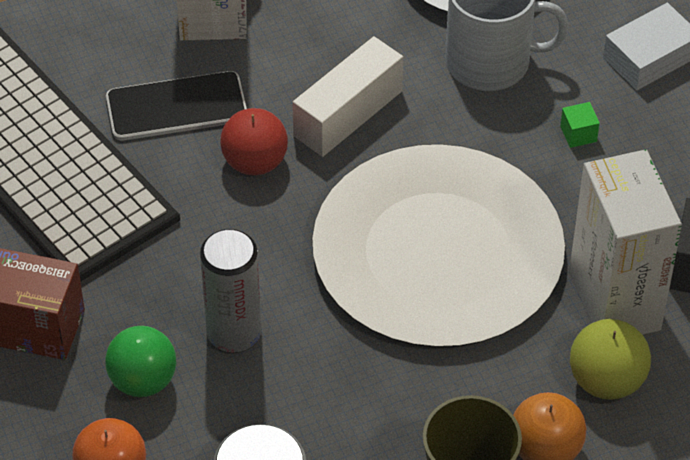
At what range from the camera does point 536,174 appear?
229.9 centimetres

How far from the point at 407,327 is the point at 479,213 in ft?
0.538

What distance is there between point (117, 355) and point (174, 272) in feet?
0.513

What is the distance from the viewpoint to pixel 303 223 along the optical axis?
2260mm

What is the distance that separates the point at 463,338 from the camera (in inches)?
84.86

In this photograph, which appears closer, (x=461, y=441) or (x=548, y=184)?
(x=461, y=441)

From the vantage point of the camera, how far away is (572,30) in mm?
2419

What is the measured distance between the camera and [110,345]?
210.8cm

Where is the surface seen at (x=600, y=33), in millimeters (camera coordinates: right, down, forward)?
(274, -211, 2417)

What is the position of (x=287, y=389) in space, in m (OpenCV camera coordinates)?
(-0.054, 0.152, 2.139)

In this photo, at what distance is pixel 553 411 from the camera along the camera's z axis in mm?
2048

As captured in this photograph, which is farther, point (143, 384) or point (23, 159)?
point (23, 159)

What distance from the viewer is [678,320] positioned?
2189 mm

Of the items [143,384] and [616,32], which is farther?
[616,32]

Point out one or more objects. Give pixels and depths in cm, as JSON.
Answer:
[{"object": "block", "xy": [348, 96], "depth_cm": 228.9}]

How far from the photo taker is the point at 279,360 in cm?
216.0

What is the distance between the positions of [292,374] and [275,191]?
0.224 metres

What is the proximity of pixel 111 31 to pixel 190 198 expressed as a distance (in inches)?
9.71
